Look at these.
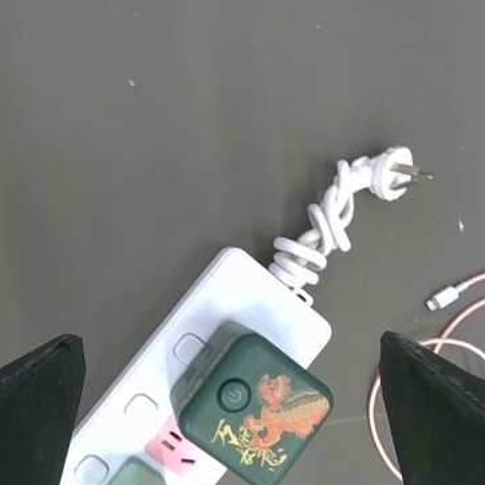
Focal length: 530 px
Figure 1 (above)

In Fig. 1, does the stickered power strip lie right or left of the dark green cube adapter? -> left
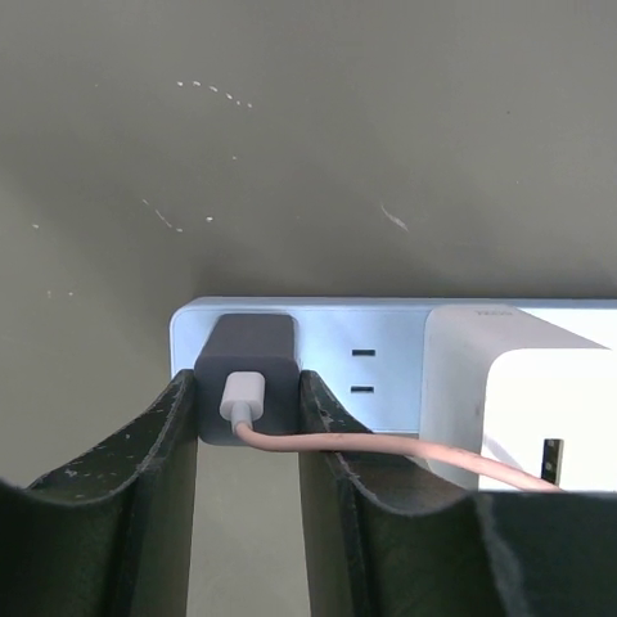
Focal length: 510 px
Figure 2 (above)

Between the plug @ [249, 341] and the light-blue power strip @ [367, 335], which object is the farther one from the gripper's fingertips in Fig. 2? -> the light-blue power strip
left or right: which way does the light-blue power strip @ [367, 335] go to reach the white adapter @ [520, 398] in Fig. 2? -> right
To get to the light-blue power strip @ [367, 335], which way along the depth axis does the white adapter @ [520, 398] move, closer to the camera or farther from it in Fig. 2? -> farther
